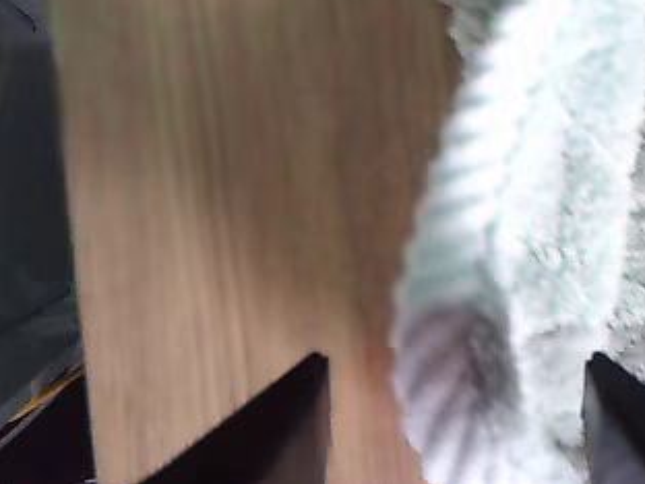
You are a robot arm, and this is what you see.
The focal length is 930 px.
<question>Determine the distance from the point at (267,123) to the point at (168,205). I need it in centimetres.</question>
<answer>2.3 cm</answer>
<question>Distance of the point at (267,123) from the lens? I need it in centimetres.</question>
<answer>17.0 cm</answer>
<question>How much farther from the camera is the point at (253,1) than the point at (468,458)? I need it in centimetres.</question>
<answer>4.0 cm</answer>
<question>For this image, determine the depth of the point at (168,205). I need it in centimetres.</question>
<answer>17.2 cm</answer>
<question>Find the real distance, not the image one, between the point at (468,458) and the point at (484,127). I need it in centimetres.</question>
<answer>4.7 cm</answer>
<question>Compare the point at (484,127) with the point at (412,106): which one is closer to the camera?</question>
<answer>the point at (484,127)</answer>
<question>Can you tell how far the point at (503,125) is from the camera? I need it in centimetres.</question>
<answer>13.4 cm</answer>
